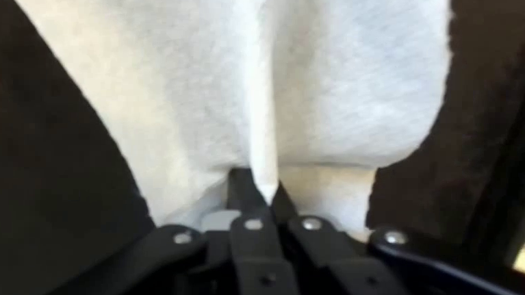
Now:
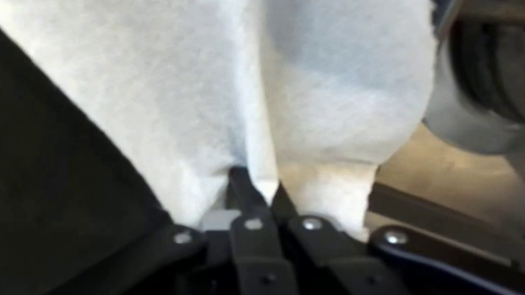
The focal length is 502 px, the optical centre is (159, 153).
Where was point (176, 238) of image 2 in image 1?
on the gripper
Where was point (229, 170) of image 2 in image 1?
moved
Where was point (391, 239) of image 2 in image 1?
on the gripper
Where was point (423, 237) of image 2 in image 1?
on the gripper
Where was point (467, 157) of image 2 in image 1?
out of view
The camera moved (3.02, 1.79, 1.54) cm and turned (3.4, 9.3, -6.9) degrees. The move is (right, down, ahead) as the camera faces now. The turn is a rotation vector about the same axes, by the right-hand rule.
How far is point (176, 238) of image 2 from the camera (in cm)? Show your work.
Same point in image 1: it moves with the camera, so can't triangulate
Depth by eye ~ 11.9 cm
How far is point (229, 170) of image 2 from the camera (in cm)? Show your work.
Same point in image 1: it moved, so can't triangulate
Depth by eye ~ 15.6 cm
